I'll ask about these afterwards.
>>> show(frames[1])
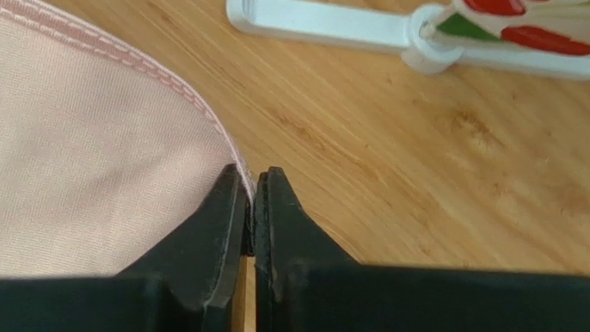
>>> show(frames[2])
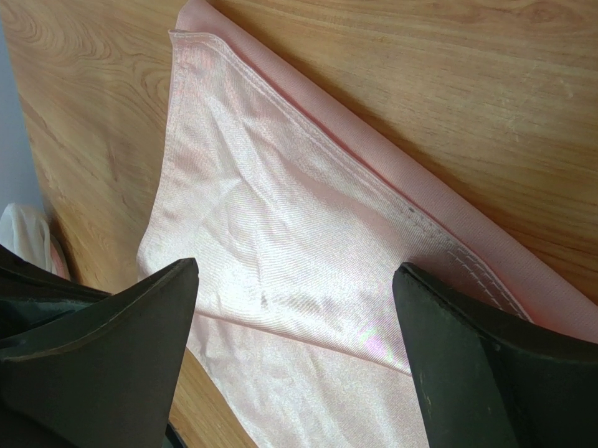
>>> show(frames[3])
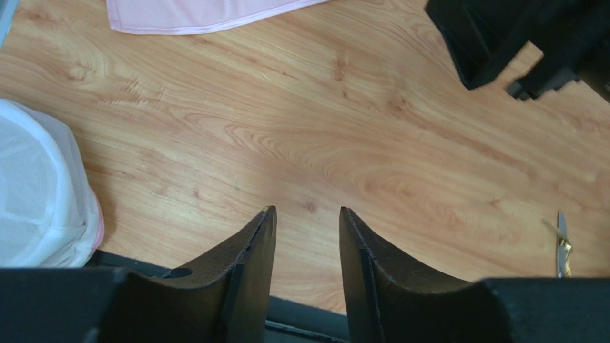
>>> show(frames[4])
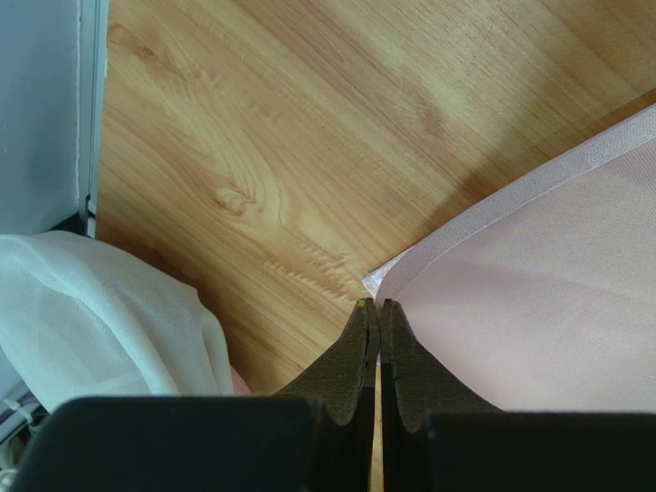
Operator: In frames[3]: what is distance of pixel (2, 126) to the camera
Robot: approx. 25.5 cm
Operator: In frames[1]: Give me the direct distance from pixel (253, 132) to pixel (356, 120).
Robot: approx. 9.1 cm
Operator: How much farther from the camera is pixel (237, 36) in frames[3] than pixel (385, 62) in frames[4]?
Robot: 21.2 cm
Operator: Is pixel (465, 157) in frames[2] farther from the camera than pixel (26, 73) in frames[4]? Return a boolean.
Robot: false
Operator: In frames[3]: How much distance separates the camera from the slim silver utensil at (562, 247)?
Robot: approx. 46.1 cm
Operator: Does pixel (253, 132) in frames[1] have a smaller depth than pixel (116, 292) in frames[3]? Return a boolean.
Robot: false
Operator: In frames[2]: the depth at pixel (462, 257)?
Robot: approx. 13.0 cm
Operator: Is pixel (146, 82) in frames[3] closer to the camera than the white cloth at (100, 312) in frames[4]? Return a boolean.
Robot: false
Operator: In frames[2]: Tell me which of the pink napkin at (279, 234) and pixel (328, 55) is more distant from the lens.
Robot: the pink napkin at (279, 234)
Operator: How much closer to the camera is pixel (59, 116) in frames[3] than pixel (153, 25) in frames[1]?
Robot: 12.3 cm
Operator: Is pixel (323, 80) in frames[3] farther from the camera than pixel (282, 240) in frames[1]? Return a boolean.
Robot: true
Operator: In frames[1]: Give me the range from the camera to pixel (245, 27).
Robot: approx. 44.4 cm
